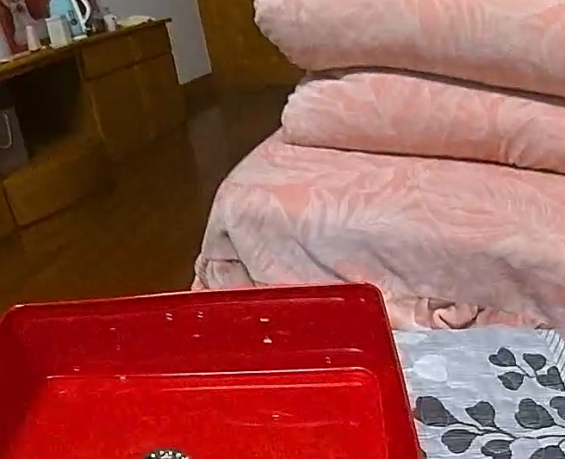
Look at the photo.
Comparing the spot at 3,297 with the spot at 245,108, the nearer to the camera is the spot at 3,297.
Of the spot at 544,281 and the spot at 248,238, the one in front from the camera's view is the spot at 544,281.
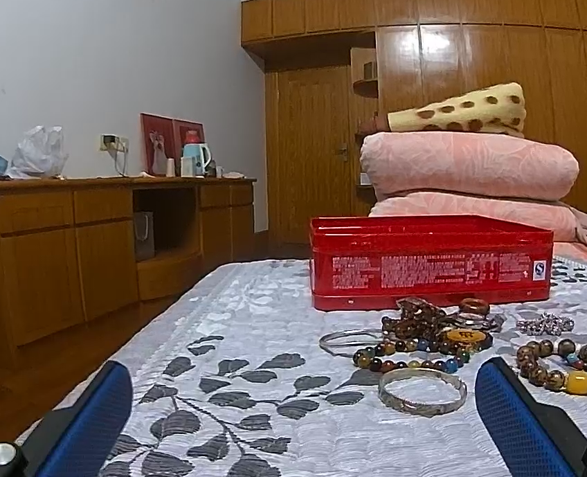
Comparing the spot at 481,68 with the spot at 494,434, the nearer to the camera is the spot at 494,434.
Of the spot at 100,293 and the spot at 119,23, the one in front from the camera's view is the spot at 100,293.
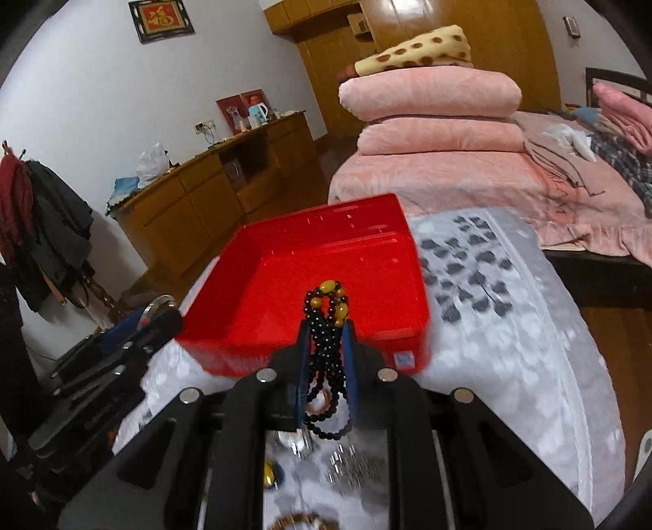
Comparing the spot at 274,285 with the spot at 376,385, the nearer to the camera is the spot at 376,385.
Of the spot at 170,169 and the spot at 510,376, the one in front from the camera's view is the spot at 510,376.
